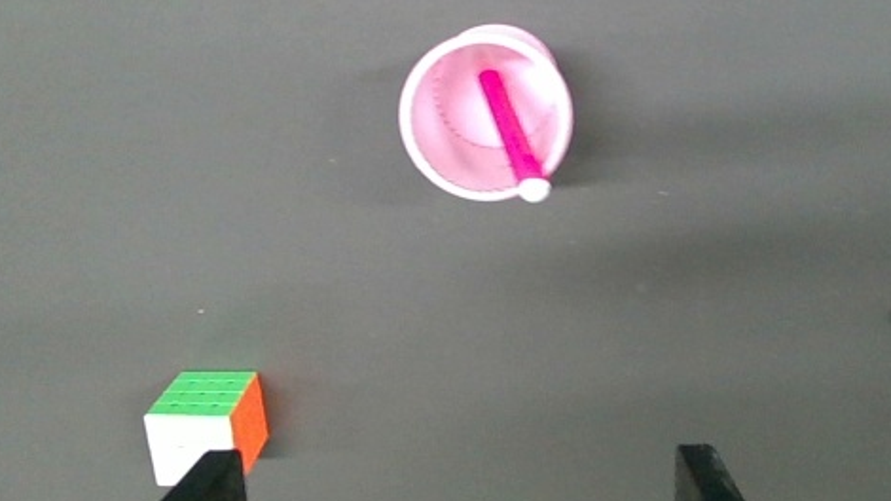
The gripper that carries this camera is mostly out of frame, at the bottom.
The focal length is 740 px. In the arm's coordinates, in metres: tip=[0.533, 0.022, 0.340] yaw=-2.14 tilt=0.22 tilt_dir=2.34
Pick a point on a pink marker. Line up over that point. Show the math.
Pink marker: at (527, 169)
Going straight down, the gripper lands at: (514, 192)
Error right in the image ≈ 0.008 m
Error up in the image ≈ 0.016 m
Image right, in the arm's axes = (cos(yaw), sin(yaw)) = (cos(-2.14), sin(-2.14)) = (-0.539, -0.842)
Image up, in the arm's axes = (-sin(yaw), cos(yaw)) = (0.842, -0.539)
Move = error right · image right + error up · image up = 0.008 · (-0.539, -0.842) + 0.016 · (0.842, -0.539) = (0.009, -0.015) m
New position = tip + move = (0.533, 0.022) + (0.009, -0.015) = (0.542, 0.007) m
Distance to move = √(0.009² + (-0.015)²) = 0.017 m
Lined up before the move (within 0.02 m)? 0.017 < 0.02, so yes
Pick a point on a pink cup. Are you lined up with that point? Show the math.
Pink cup: at (455, 124)
Going straight down, the gripper lands at: (514, 192)
Error right in the image ≈ -0.043 m
Error up in the image ≈ 0.022 m
Image right, in the arm's axes = (cos(yaw), sin(yaw)) = (cos(-2.14), sin(-2.14)) = (-0.539, -0.842)
Image up, in the arm's axes = (-sin(yaw), cos(yaw)) = (0.842, -0.539)
Move = error right · image right + error up · image up = -0.043 · (-0.539, -0.842) + 0.022 · (0.842, -0.539) = (0.042, 0.024) m
New position = tip + move = (0.533, 0.022) + (0.042, 0.024) = (0.575, 0.046) m
Distance to move = √(0.042² + 0.024²) = 0.048 m
Lined up (within 0.02 m)? 0.048 ≥ 0.02, so no
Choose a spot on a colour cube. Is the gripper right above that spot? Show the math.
Colour cube: at (211, 408)
Going straight down, the gripper lands at: (514, 192)
Error right in the image ≈ -0.218 m
Error up in the image ≈ -0.171 m
Image right, in the arm's axes = (cos(yaw), sin(yaw)) = (cos(-2.14), sin(-2.14)) = (-0.539, -0.842)
Image up, in the arm's axes = (-sin(yaw), cos(yaw)) = (0.842, -0.539)
Move = error right · image right + error up · image up = -0.218 · (-0.539, -0.842) + (-0.171) · (0.842, -0.539) = (-0.026, 0.276) m
New position = tip + move = (0.533, 0.022) + (-0.026, 0.276) = (0.507, 0.298) m
Distance to move = √((-0.026)² + 0.276²) = 0.277 m
Lined up (within 0.02 m)? 0.277 ≥ 0.02, so no
